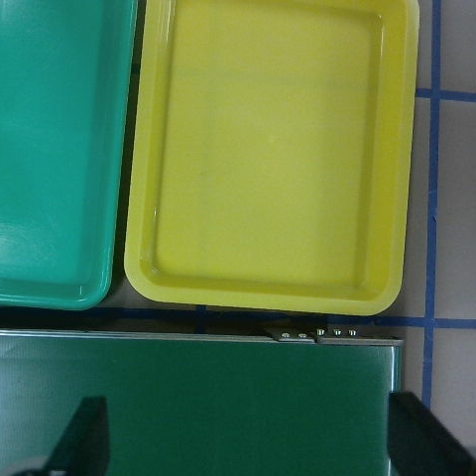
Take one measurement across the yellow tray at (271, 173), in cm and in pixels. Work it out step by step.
True size ≈ 26.0 cm
Opposite edges: (136, 141), (408, 158)
Size in the image = √((408 − 136)² + (158 − 141)²) = 273 px
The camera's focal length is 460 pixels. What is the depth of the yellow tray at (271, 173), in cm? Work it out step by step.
Depth = focal length × true size ÷ size in the image = 460 × 26.0 ÷ 273 = 43.8 cm
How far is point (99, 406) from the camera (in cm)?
14.0
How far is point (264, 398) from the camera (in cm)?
38.7
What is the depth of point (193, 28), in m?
0.45
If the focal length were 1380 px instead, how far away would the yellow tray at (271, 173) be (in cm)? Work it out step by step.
Depth = focal length × true size ÷ size in the image = 1380 × 26.0 ÷ 273 = 131.4 cm
